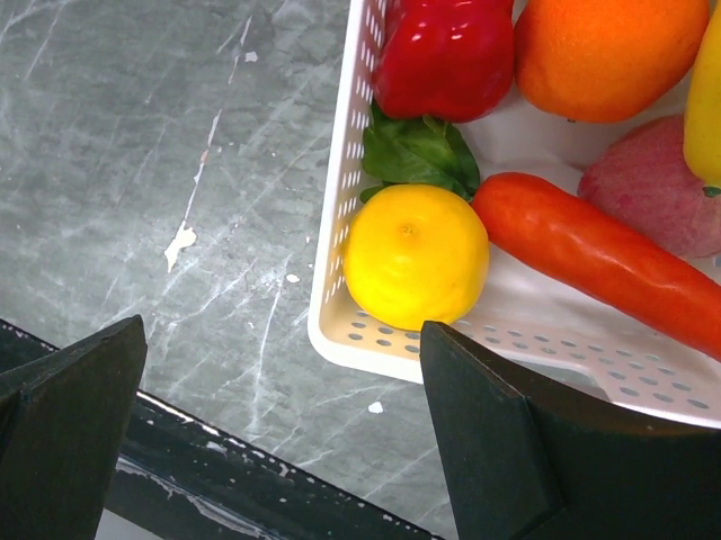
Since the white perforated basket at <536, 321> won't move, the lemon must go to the right in the image to meet it.
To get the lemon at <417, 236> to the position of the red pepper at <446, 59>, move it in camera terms 0.7cm to the right, 7.3cm up and 2.4cm back.
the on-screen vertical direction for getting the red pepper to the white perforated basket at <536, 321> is down
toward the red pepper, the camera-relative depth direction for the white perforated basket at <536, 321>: closer
